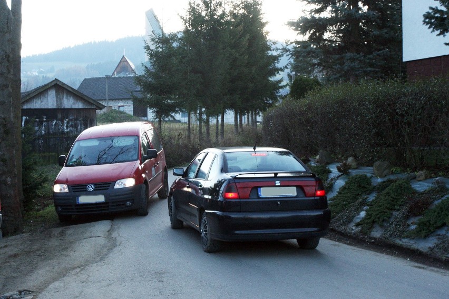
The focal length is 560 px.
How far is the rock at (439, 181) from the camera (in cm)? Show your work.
Edge pixels: (433, 183), (445, 183)
Real size ~ 21.7 cm
Size in the image = 445 - 433 = 12 px
Depth = focal length * real size / size in the image = 560 * 21.7 / 12 = 1012.7 cm
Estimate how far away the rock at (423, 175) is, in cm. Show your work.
Edge pixels: (415, 175), (429, 175)
Real size ~ 25.6 cm
Size in the image = 429 - 415 = 14 px
Depth = focal length * real size / size in the image = 560 * 25.6 / 14 = 1024.0 cm
